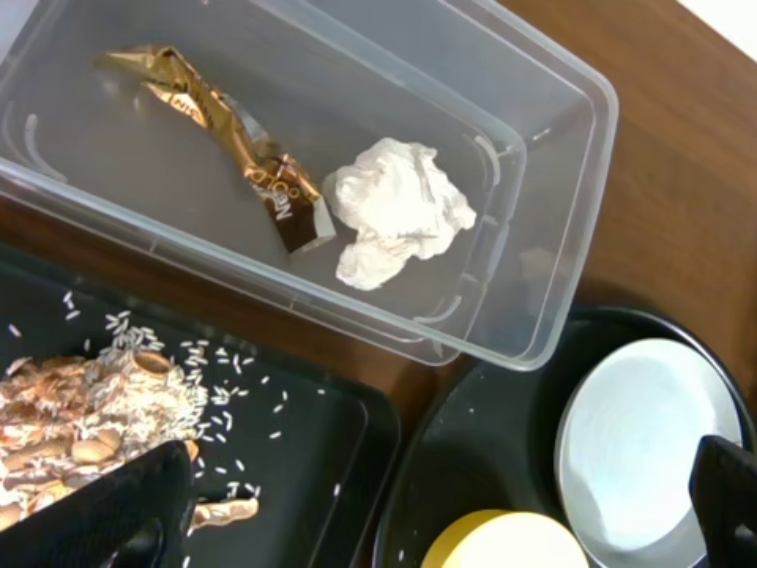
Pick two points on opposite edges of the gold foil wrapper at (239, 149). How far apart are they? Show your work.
Physical size ≈ 13.8 cm
Opposite edges: (142, 46), (325, 240)
Size in the image = √((325 − 142)² + (240 − 46)²) = 267 px
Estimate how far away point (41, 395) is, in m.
0.256
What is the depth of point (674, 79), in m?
0.489
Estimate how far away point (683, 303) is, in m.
0.462
